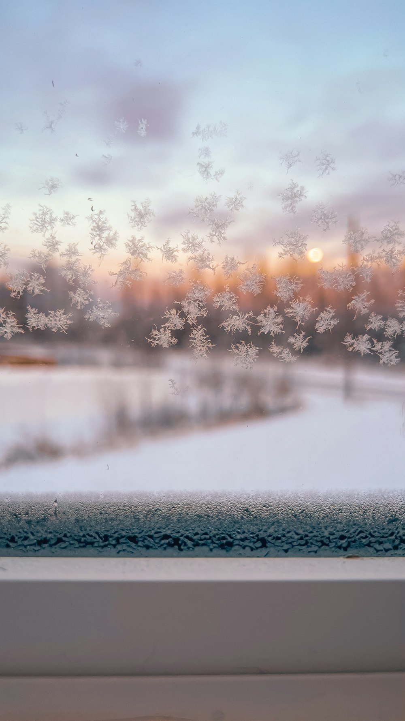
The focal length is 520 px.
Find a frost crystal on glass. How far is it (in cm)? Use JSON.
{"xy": [101, 234], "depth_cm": 17.9}
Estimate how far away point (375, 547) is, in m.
0.181
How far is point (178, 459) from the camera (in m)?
0.179
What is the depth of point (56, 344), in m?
0.180
